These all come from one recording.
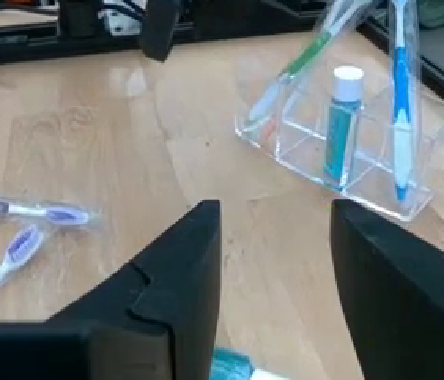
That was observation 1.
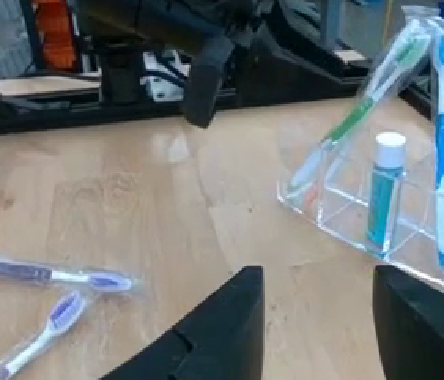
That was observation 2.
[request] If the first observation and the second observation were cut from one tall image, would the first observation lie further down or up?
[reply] down
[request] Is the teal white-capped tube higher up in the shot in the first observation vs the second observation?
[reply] yes
